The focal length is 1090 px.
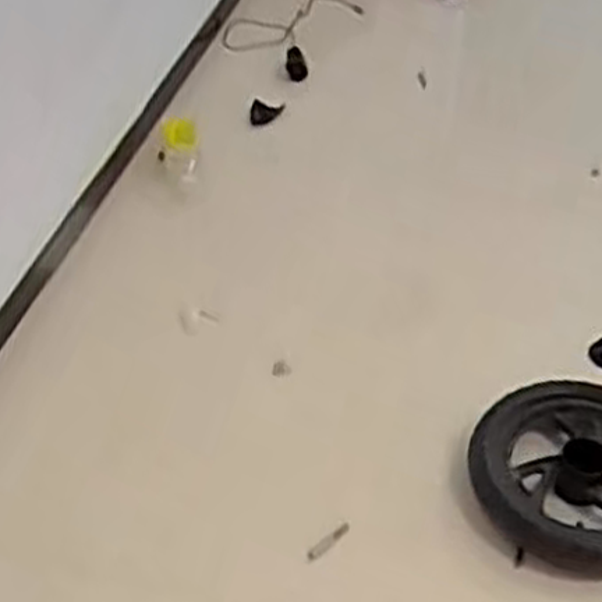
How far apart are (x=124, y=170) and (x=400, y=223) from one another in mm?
452

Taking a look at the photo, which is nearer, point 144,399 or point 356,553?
point 356,553

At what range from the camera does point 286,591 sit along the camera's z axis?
3.989ft

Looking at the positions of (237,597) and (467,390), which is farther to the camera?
(467,390)

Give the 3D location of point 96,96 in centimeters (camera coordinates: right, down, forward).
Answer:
(-28.0, -28.1, 152.8)

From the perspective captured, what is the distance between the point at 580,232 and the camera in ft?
5.725

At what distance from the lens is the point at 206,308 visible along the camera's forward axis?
58.98 inches

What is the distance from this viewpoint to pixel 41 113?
1478 mm

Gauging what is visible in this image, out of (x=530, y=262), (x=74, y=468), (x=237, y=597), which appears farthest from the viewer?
(x=530, y=262)

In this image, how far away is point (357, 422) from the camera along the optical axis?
1374mm

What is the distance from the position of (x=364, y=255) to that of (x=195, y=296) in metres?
0.284

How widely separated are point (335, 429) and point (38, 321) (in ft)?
1.501

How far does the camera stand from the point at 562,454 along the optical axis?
51.30 inches

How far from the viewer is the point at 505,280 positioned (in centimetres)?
161.3

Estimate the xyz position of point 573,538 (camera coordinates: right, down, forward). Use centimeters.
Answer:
(30.5, 26.7, 120.7)

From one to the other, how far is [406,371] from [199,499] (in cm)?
32.5

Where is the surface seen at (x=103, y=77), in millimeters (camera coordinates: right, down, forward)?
(-271, -308, 1529)

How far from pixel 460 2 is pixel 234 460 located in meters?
1.199

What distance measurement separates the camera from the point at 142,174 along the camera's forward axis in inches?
68.92

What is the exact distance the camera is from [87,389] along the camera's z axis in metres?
1.440

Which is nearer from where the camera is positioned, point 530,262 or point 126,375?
point 126,375

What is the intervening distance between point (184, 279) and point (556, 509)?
2.016 ft

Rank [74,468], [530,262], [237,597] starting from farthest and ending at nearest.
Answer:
[530,262], [74,468], [237,597]
